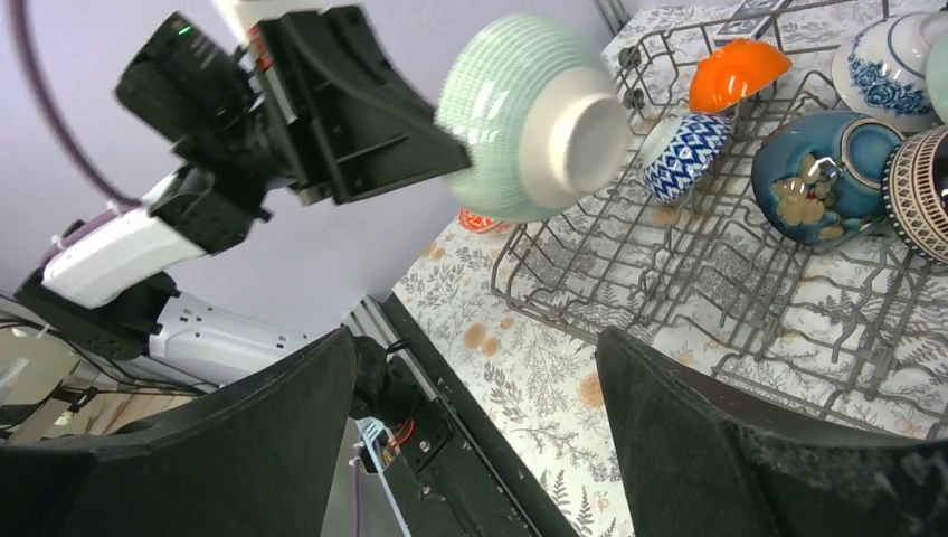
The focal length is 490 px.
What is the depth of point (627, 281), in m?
0.577
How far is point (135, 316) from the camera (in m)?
0.489
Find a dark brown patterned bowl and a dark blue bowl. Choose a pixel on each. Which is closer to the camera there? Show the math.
Dark brown patterned bowl: pixel (917, 168), depth ≈ 34.6 cm
Dark blue bowl: pixel (817, 172), depth ≈ 38.6 cm
Comparison: 34.6 < 38.6
Closer: dark brown patterned bowl
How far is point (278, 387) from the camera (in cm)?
9.2
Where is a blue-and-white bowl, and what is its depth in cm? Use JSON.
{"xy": [680, 150], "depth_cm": 51.7}
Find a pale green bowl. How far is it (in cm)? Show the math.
Pixel: (531, 109)
Edges: (476, 36), (570, 205)
Apparent size = √((570 − 476)² + (205 − 36)²) = 193 px
Real size ≈ 9.2 cm
Depth = focal length × real size / apparent size = 490 × 9.2 / 193 = 23.4 cm
